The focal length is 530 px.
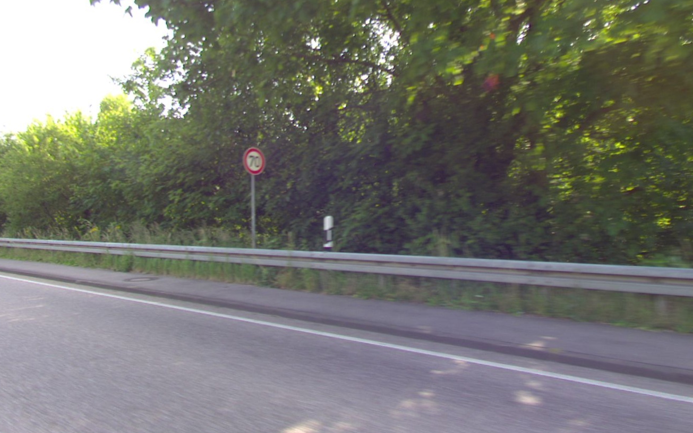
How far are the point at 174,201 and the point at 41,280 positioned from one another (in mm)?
4030

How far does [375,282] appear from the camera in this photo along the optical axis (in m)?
8.76

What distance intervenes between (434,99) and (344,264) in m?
3.45

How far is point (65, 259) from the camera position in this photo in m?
16.3

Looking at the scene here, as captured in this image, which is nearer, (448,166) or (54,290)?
(448,166)

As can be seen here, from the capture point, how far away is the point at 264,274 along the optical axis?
10.3 metres

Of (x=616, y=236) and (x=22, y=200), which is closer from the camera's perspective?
(x=616, y=236)

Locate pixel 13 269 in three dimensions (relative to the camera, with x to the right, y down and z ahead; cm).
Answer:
(-1007, 154, 1551)

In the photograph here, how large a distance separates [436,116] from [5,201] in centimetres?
2287

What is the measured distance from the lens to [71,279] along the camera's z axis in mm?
12509

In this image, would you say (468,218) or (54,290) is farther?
(54,290)

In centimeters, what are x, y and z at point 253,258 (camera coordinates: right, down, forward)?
(-189, 83, 1066)

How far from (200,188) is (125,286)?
163 inches

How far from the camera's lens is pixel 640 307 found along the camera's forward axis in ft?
21.4

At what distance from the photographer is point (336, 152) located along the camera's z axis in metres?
11.0

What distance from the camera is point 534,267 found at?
727 centimetres

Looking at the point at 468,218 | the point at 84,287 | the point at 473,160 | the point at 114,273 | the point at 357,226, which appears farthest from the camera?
the point at 114,273

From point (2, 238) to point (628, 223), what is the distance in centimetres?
2379

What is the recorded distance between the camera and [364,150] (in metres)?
9.87

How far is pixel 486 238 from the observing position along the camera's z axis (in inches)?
360

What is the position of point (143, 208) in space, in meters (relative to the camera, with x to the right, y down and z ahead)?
(-6.67, -0.26, 17.02)

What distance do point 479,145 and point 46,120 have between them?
858 inches

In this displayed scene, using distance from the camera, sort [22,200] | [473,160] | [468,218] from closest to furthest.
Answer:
[468,218] < [473,160] < [22,200]
